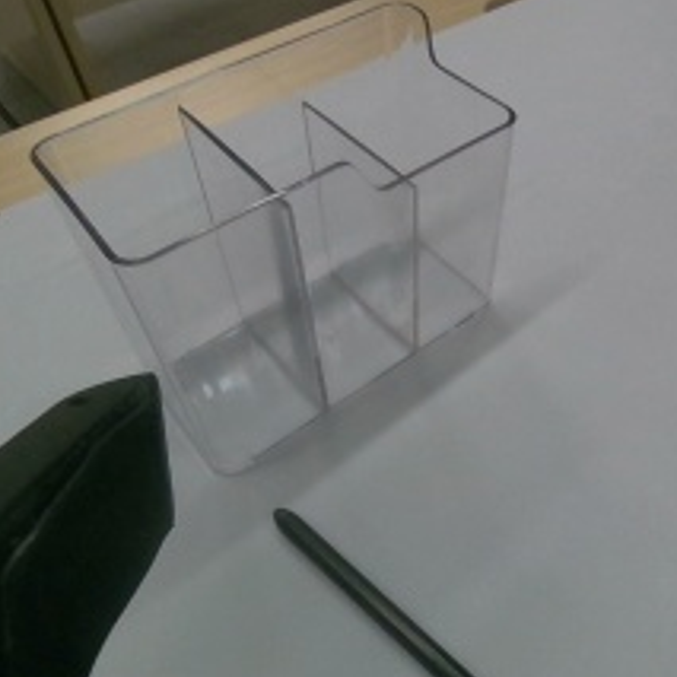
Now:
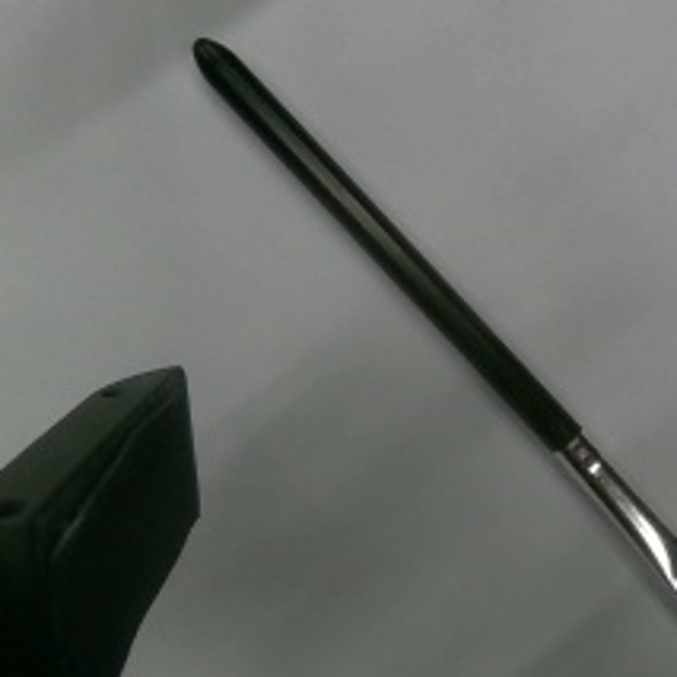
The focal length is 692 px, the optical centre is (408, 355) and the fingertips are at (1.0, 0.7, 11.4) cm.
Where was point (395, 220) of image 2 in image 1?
[426, 628]
